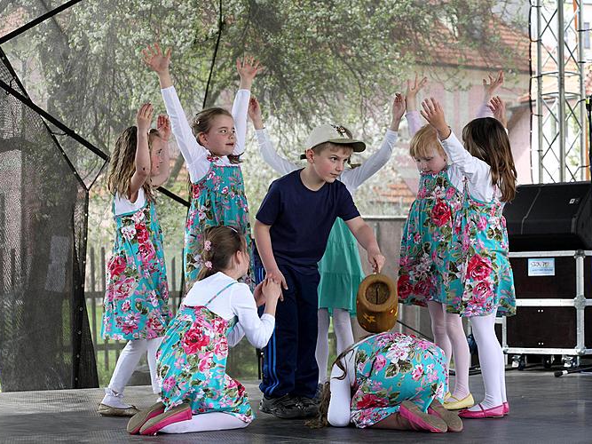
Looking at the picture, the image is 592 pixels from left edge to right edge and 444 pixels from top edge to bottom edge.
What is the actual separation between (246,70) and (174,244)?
27.2 ft

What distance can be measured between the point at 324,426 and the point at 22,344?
2.89 meters

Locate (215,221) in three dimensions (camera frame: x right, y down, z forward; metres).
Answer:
(-0.32, 0.00, 6.57)

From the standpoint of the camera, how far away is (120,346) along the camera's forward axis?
12.7 metres

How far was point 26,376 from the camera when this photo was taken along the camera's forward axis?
7.97m

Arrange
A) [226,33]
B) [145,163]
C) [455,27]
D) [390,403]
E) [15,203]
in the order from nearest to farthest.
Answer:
1. [390,403]
2. [145,163]
3. [15,203]
4. [226,33]
5. [455,27]

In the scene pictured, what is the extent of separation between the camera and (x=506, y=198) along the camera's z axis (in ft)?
19.6

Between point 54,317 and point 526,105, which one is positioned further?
point 526,105

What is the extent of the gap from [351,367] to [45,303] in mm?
3056

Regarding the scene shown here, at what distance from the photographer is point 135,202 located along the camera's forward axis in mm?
6504

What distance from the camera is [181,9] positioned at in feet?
46.5

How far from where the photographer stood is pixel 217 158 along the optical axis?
6.61m

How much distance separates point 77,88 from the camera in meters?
8.85

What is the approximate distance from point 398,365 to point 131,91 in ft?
16.8

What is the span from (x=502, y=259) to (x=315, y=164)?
755 millimetres

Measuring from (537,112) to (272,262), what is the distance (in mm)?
5751

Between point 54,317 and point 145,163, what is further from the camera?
point 54,317

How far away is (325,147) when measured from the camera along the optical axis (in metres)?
5.99

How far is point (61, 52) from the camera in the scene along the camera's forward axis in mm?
8630

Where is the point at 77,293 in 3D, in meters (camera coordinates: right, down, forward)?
(-1.08, 0.35, 8.29)

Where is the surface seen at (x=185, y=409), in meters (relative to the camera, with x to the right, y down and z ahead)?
(-0.34, 0.58, 5.18)

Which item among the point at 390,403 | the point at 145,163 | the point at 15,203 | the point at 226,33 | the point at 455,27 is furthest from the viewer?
the point at 455,27
